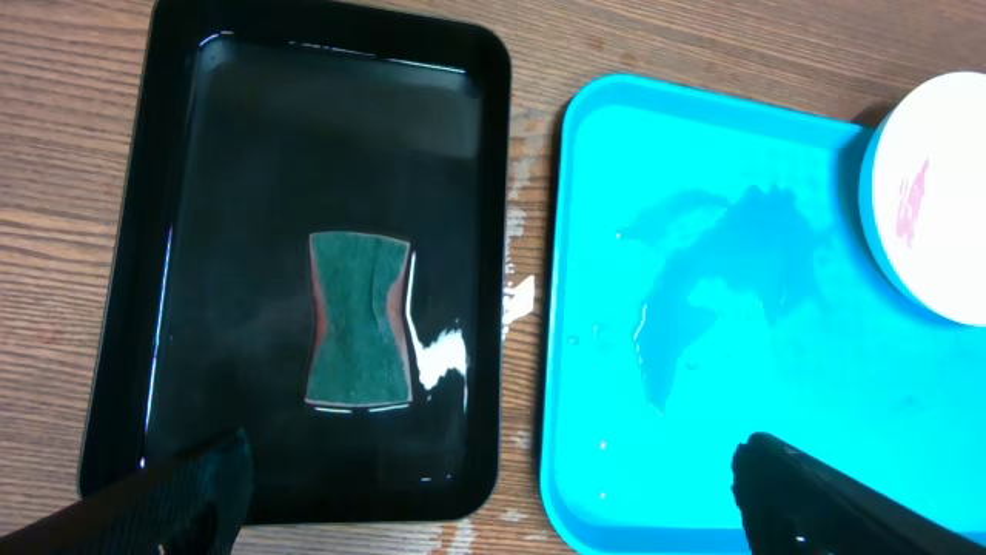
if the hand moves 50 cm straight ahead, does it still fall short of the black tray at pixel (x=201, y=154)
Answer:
No
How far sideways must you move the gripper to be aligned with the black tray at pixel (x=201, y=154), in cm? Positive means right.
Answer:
-16.6
